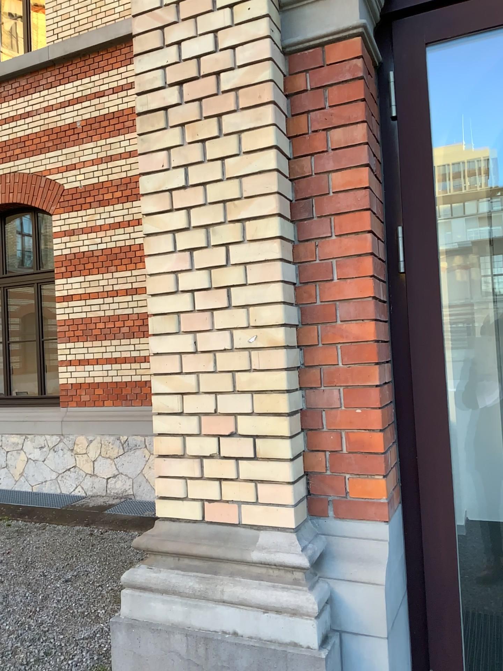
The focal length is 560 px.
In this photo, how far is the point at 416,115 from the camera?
6.31ft

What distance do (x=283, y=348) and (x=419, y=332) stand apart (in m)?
0.50

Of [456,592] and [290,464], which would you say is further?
[456,592]

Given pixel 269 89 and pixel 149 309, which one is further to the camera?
pixel 149 309

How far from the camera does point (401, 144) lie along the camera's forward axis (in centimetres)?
194

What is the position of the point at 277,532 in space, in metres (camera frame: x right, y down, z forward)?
(0.08, 0.63, 1.72)

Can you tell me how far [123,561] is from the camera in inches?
169

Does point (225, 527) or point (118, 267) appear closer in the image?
point (225, 527)

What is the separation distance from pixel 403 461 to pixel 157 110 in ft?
4.85

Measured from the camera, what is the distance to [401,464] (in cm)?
190

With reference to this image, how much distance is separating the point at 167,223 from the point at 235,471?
33.9 inches

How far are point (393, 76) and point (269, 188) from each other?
0.65m

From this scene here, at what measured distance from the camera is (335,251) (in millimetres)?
1796

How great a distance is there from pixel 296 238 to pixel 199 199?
349mm

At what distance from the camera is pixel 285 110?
1860 mm

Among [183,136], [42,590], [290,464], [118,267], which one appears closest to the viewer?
[290,464]

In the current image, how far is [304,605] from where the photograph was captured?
1.60m

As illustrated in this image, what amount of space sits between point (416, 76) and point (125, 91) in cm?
102

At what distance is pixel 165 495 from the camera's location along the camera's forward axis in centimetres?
189

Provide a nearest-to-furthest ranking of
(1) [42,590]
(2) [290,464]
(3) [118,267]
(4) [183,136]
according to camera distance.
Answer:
1. (2) [290,464]
2. (4) [183,136]
3. (3) [118,267]
4. (1) [42,590]

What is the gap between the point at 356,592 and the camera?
1.68 meters

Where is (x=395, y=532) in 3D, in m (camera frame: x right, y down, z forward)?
(0.45, 0.64, 1.74)

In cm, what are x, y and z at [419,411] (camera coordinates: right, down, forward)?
(58, 29, 192)
